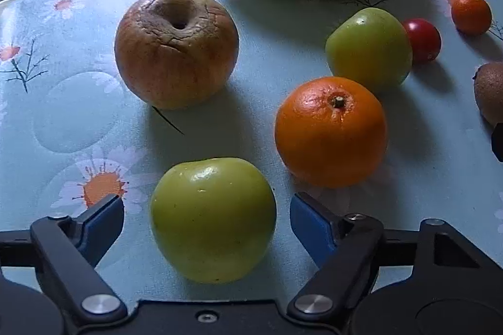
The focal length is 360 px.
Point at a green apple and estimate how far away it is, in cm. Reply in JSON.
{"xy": [213, 219], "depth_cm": 13.1}
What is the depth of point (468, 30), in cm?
22.7
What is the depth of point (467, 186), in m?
0.17
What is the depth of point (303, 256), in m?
0.16
